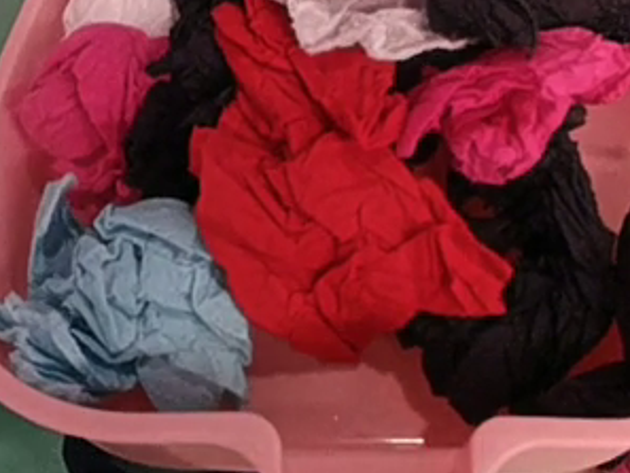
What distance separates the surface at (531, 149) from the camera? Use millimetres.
~109 mm.
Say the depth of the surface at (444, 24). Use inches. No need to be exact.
~5 in.
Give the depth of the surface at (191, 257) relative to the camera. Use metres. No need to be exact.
~0.11 m.
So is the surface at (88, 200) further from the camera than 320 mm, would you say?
No.
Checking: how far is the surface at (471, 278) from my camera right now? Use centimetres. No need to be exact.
~10 cm.
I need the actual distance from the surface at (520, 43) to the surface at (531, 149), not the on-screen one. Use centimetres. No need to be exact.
~2 cm.
